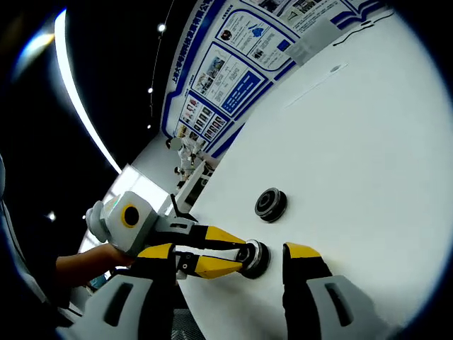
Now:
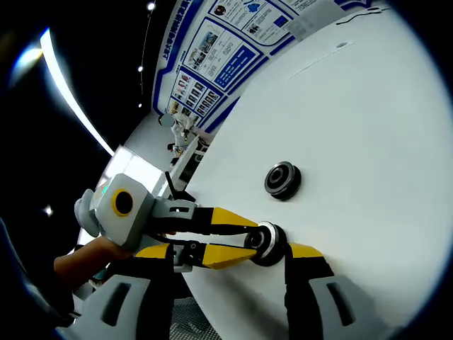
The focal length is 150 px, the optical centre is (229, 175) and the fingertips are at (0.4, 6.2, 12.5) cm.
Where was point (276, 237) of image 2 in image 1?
[259, 253]
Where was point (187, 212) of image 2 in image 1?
[185, 228]
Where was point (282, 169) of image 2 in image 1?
[269, 194]
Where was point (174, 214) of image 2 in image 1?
[174, 229]
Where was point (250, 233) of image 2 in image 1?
[240, 249]
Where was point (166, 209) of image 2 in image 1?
[167, 224]
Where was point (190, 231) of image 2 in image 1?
[187, 245]
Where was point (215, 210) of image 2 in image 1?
[209, 228]
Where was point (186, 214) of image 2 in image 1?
[184, 230]
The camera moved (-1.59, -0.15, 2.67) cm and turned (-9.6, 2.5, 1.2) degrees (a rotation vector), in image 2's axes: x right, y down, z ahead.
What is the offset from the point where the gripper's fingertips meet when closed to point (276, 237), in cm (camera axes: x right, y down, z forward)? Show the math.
In image 1: (259, 253)
Lens distortion: large, but it mostly cancels out here
Corrected for the turn = (259, 253) rotated by (9.6, -2.5, -1.2) degrees = (252, 222)
Disparity in x = 252 − 276 = -24 px
Pixels from centre = 252 − 229 = 23 px
Depth = (focal length × move right − pixels from centre × move ahead) ÷ disparity = (150 × (-1.59) − 23 × 2.67) ÷ (-24) = (-238.5 − 61.41) ÷ (-24) = -299.91 ÷ (-24) = 12.5 cm
Right of the camera ≈ 4.3 cm
Down from the camera ≈ 5.8 cm
From the fingertips = (right, down, depth) − fingertips = (4.3, 5.8, 12.5) − (0.4, 6.2, 12.5) = (3.9, -0.4, 0.0) cm
If I closed now, would that point be between the fingertips? maybe
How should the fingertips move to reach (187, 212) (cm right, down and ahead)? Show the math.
In image 1: (185, 228)
Lens distortion: small
Corrected for the turn = (185, 228) rotated by (9.6, -2.5, -1.2) degrees = (181, 203)
Disparity in y = 203 − 212 = -9 px, too small to triangulate
Depth by eye ≈ 15.8 cm
Right of the camera ≈ -4.7 cm
Down from the camera ≈ 4.1 cm
From the fingertips = (right, down, depth) − fingertips = (-4.7, 4.1, 15.8) − (0.4, 6.2, 12.5) = (-5.1, -2.1, 3.3) cm
If I closed now, would that point be between the fingertips? no
